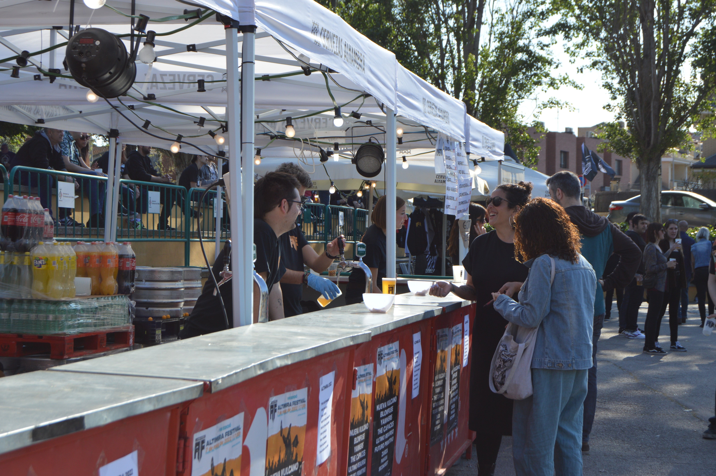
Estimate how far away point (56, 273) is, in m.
3.523
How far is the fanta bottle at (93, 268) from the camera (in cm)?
388.1
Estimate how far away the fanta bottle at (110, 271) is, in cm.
393.4
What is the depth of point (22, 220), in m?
3.588
